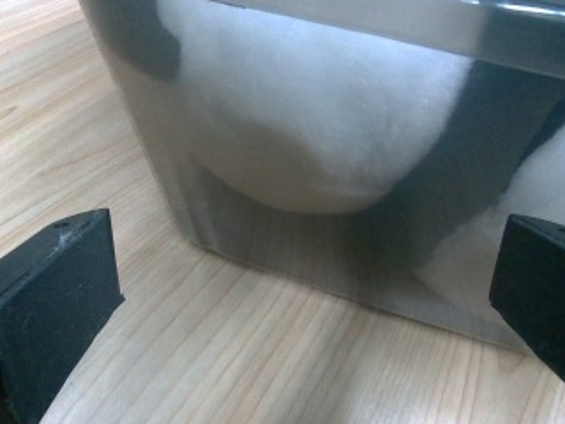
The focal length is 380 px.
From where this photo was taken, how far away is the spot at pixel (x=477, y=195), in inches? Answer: Looks like 3.6 in.
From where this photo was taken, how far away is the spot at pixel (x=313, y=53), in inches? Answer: Looks like 3.1 in.
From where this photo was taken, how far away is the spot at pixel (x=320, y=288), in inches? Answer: Looks like 6.5 in.
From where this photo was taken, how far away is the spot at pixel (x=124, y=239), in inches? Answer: Looks like 6.8 in.
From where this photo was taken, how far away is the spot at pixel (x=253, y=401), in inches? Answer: Looks like 5.4 in.
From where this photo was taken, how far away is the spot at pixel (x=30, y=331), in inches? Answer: Looks like 2.4 in.
